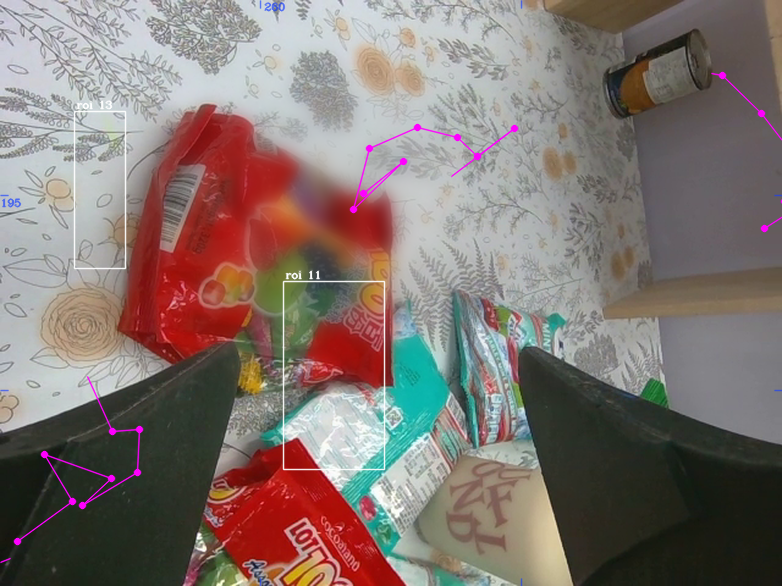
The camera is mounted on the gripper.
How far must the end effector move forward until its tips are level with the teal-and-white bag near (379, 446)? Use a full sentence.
In the pointing direction, the distance still to close between the jaws and the teal-and-white bag near (379, 446) is 4.9 centimeters.
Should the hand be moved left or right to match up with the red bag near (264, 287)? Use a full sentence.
The red bag near (264, 287) lies to the gripper's left.
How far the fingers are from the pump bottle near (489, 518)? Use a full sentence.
The distance separating the pump bottle near (489, 518) from the fingertips is 22.8 centimeters.
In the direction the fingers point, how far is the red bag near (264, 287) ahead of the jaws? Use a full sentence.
Along where the gripper points, the separation between its tips and the red bag near (264, 287) is 8.4 centimeters.
